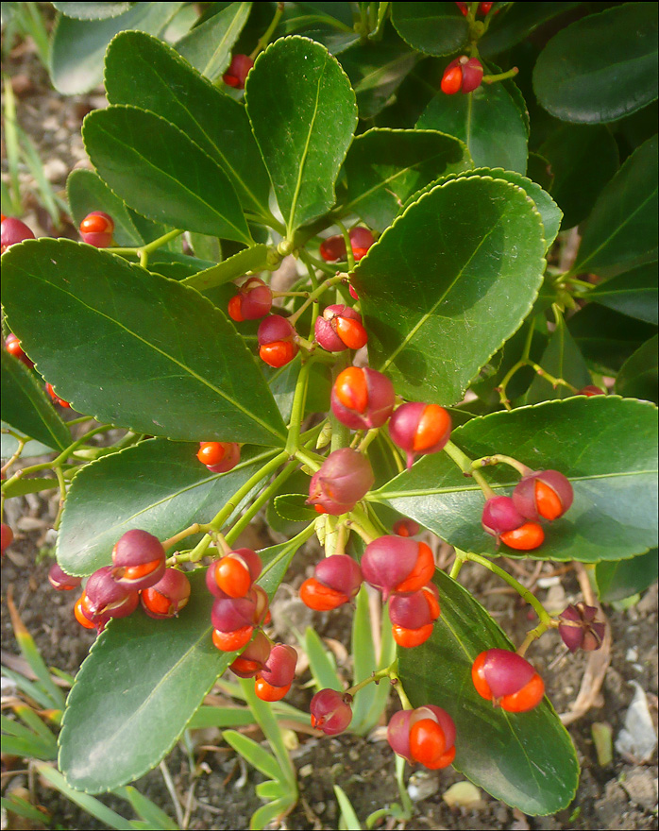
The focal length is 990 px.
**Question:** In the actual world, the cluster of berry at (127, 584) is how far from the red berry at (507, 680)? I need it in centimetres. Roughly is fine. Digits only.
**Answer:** 5

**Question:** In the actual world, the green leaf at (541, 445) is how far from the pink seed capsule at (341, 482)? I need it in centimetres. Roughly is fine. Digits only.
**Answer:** 3

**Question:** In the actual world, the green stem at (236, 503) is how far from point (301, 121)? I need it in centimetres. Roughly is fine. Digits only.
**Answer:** 6

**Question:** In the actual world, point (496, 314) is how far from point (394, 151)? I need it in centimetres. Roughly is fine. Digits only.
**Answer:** 4

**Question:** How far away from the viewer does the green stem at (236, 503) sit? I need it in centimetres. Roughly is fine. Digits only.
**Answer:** 14

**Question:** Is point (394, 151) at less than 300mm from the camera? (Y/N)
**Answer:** Y

